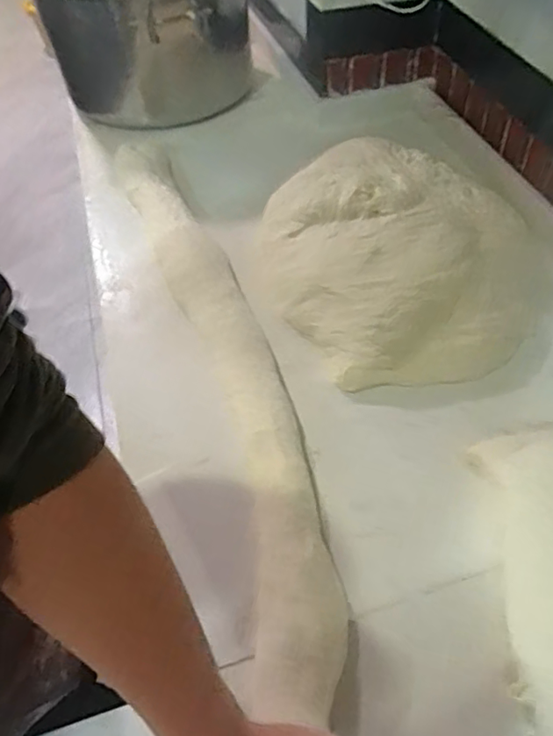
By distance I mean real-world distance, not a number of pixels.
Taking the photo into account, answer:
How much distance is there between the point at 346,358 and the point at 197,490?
0.246m

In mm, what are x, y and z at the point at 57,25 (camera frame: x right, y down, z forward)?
(-384, -605, 1061)

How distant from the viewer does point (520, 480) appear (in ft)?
1.836

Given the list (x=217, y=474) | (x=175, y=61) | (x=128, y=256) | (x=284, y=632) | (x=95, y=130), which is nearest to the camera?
(x=284, y=632)

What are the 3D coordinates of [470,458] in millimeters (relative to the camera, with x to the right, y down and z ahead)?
(216, 100, 618)

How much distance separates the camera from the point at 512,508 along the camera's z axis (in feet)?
1.809

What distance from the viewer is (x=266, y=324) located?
82.8 cm

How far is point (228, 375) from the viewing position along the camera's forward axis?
71.1cm

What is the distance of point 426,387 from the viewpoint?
0.697m

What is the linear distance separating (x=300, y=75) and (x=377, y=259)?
64.0cm

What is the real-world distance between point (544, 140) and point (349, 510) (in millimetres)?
641

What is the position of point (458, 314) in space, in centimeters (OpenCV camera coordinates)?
(23.0, -6.7, 70.8)

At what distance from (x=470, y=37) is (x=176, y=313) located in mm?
718

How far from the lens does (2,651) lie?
385 mm

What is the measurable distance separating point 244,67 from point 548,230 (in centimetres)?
69.8

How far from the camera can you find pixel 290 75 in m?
1.193

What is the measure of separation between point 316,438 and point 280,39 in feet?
3.369

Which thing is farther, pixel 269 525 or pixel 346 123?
pixel 346 123

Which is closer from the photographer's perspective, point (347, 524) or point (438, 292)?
point (347, 524)

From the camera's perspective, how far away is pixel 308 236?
2.735ft

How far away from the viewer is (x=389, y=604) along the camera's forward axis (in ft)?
1.784

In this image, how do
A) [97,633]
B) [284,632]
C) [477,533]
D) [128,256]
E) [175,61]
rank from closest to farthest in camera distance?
1. [97,633]
2. [284,632]
3. [477,533]
4. [128,256]
5. [175,61]
